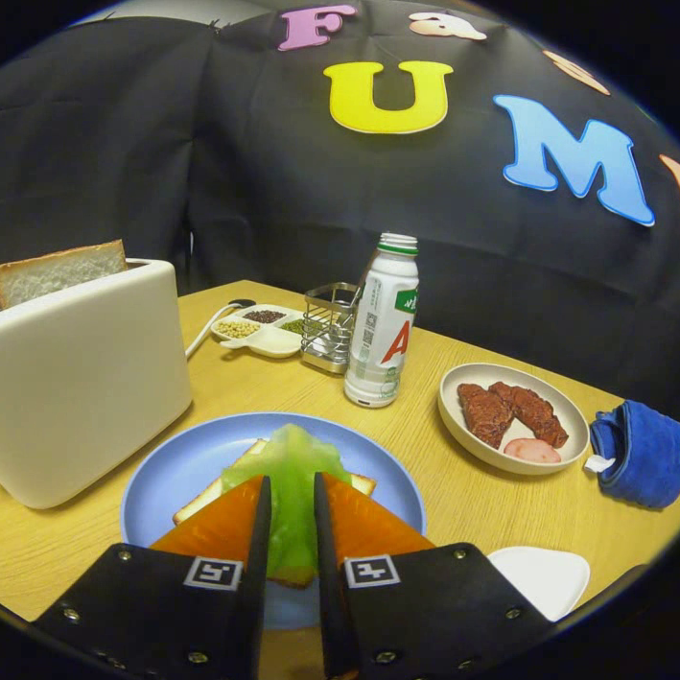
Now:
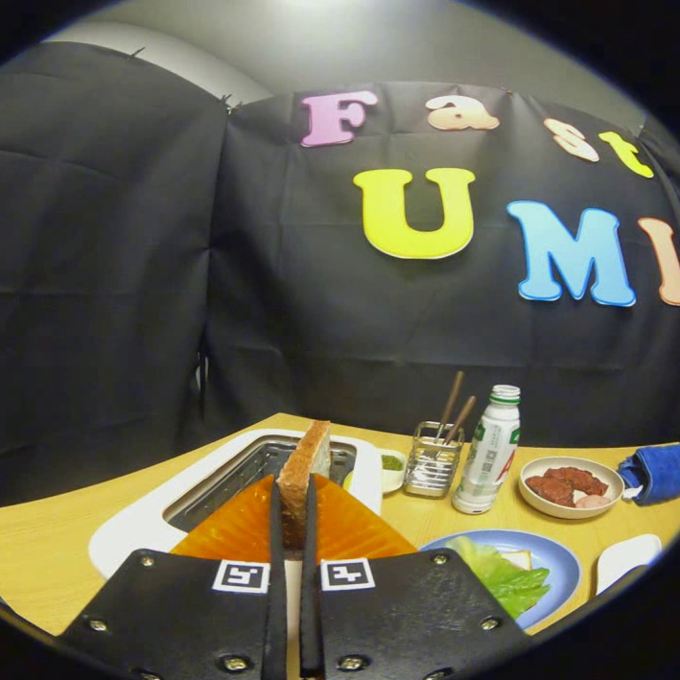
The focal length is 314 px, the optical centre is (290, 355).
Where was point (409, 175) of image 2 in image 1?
[380, 65]
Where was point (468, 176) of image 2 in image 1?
[445, 69]
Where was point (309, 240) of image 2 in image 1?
[278, 122]
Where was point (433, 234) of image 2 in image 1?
[401, 112]
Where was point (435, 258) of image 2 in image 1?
[403, 133]
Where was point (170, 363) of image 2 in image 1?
[150, 243]
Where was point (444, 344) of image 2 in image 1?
[408, 220]
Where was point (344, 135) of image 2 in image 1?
[320, 39]
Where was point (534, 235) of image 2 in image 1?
[525, 125]
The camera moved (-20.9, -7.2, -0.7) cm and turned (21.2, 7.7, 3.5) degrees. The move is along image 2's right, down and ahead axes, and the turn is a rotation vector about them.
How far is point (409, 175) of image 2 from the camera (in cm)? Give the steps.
In image 1: (380, 65)
Lens distortion: too large to triangulate
Estimated depth ≈ 67.7 cm
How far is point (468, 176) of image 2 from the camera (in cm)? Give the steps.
In image 1: (445, 69)
Lens distortion: too large to triangulate
Estimated depth ≈ 60.4 cm
